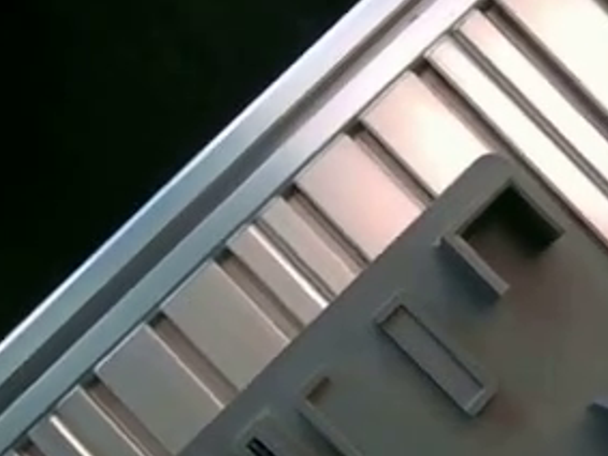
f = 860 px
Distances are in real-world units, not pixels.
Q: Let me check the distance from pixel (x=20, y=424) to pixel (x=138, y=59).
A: 91.5 centimetres.
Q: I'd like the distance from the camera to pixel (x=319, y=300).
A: 36.8 centimetres.
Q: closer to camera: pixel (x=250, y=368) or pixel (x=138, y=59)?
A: Pixel (x=250, y=368).
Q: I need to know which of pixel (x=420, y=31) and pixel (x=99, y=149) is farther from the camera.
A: Pixel (x=99, y=149).
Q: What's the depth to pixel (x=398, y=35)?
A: 38.0 centimetres.
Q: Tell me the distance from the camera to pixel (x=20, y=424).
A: 37.9 centimetres.
